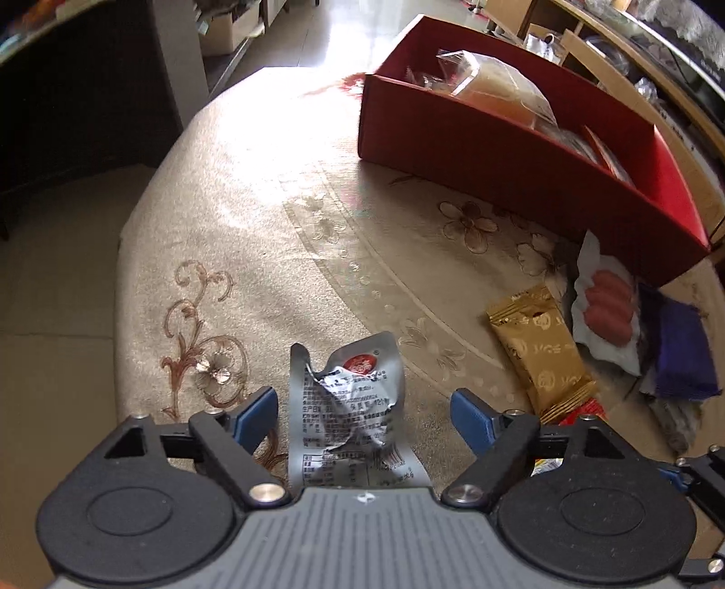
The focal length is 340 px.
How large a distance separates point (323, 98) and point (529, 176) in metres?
0.18

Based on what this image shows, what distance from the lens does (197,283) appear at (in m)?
0.17

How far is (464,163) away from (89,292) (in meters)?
0.55

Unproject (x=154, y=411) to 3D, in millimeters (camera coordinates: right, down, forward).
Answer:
(-106, 48, 140)

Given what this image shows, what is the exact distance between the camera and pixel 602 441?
0.242 feet

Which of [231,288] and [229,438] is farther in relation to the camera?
[231,288]

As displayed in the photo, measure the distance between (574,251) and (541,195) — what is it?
53 millimetres

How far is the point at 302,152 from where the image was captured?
21.1 centimetres

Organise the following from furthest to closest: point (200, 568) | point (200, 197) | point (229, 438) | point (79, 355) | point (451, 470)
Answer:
point (79, 355) > point (200, 197) > point (451, 470) > point (229, 438) > point (200, 568)

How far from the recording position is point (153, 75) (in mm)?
258

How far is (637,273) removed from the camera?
203 mm

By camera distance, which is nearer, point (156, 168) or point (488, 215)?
point (488, 215)

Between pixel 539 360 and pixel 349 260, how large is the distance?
0.383 feet

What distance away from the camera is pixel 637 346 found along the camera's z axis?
0.18 metres

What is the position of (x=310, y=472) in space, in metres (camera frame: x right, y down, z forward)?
(-0.023, 0.066, 0.129)

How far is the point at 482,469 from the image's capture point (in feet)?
0.22

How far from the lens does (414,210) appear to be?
0.20 metres

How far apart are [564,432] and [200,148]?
27.1 centimetres

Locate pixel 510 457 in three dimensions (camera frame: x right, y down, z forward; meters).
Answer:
(0.036, 0.035, 0.072)

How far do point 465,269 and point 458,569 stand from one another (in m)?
0.17

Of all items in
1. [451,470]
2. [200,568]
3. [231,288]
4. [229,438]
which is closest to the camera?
[200,568]

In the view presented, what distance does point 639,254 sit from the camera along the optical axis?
0.613 feet

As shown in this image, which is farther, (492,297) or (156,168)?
(156,168)
